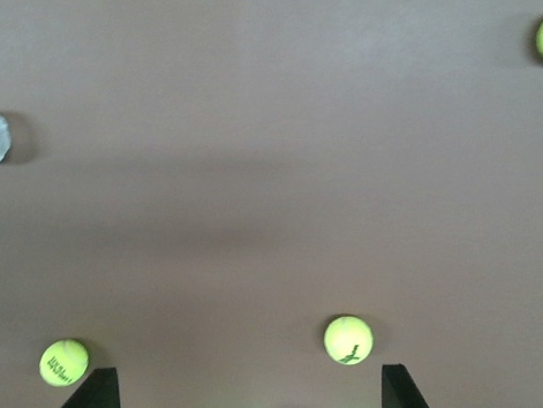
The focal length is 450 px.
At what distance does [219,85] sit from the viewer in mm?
605

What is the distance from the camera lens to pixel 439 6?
0.56 metres

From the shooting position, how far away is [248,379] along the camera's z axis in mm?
721

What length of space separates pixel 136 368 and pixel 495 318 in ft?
1.88

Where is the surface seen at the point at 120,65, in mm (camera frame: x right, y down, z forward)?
(-205, -188, 610)

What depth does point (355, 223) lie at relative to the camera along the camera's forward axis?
2.094 ft

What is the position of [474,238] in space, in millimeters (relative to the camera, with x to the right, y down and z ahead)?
(289, 49, 628)

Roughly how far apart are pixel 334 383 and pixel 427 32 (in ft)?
1.76

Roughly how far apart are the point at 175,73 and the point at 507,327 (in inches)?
23.97

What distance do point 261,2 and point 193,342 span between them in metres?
0.51

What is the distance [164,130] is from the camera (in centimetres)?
62.8

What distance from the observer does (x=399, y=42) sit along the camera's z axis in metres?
0.57

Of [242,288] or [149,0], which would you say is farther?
[242,288]

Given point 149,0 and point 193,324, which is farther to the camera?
point 193,324

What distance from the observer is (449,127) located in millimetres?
593

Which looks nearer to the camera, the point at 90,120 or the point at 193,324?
the point at 90,120

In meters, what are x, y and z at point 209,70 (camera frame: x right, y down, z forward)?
(-0.083, -0.178, 0.602)

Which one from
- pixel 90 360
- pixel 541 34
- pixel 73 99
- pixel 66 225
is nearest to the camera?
pixel 541 34

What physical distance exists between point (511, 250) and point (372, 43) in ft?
1.15

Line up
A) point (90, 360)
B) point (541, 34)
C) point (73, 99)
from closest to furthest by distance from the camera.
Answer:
1. point (541, 34)
2. point (73, 99)
3. point (90, 360)

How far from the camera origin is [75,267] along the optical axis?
69.6 centimetres

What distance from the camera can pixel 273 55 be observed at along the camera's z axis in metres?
0.59

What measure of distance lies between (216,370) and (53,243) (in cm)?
32.4
